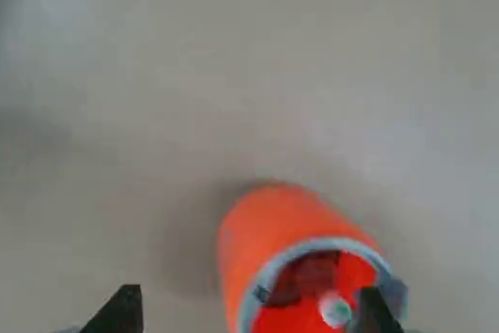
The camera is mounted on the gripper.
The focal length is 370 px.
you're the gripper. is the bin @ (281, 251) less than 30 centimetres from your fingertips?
yes
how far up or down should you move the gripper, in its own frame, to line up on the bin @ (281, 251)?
4.6 centimetres down
